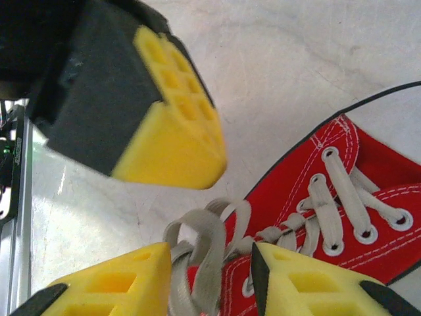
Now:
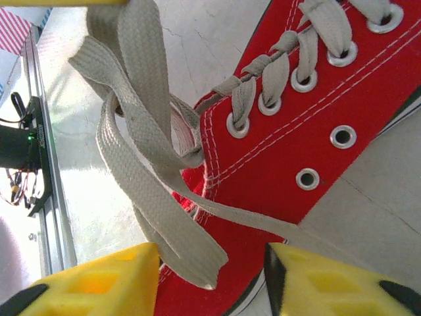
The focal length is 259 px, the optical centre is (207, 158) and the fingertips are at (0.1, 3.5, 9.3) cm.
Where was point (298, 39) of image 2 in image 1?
[306, 227]
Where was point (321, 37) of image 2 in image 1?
[322, 230]
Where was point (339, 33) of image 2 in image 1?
[334, 232]
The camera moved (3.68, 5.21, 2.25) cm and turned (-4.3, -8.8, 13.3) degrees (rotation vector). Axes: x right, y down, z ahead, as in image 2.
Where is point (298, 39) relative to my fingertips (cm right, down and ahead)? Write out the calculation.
Match in image 1: (306, 227)
Lens distortion: small
With the camera's turn undone = (306, 227) rotated by (4.3, 8.8, -13.3) degrees = (365, 180)
Shift in y = 180 − 39 = 141 px
Pixels from centre = 180 − 158 = 22 px
Depth = (focal length × move down − pixels from centre × move ahead) ÷ shift = (259 × 5.21 − 22 × 2.25) ÷ 141 = (1349.39 − 49.5) ÷ 141 = 1299.89 ÷ 141 = 9.2 cm
Right of the camera = (x − centre x) × depth ÷ focal length = (298 − 207) × 9.2 ÷ 259 = 3.2 cm
Down from the camera = (y − centre y) × depth ÷ focal length = (39 − 158) × 9.2 ÷ 259 = -4.2 cm
Offset = (right, down, depth) − fingertips = (3.2, -4.2, 9.2) − (0.1, 3.5, 9.3) = (3.1, -7.7, -0.1) cm
Between the fingers? no
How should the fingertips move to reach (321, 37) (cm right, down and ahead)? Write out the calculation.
Match in image 1: (322, 230)
Lens distortion: small
With the camera's turn undone = (322, 230) rotated by (4.3, 8.8, -13.3) degrees = (384, 180)
Shift in y = 180 − 37 = 143 px
Pixels from centre = 180 − 158 = 22 px
Depth = (focal length × move down − pixels from centre × move ahead) ÷ shift = (259 × 5.21 − 22 × 2.25) ÷ 143 = (1349.39 − 49.5) ÷ 143 = 1299.89 ÷ 143 = 9.1 cm
Right of the camera = (x − centre x) × depth ÷ focal length = (321 − 207) × 9.1 ÷ 259 = 4.0 cm
Down from the camera = (y − centre y) × depth ÷ focal length = (37 − 158) × 9.1 ÷ 259 = -4.3 cm
Offset = (right, down, depth) − fingertips = (4.0, -4.3, 9.1) − (0.1, 3.5, 9.3) = (3.9, -7.8, -0.2) cm
Between the fingers? no
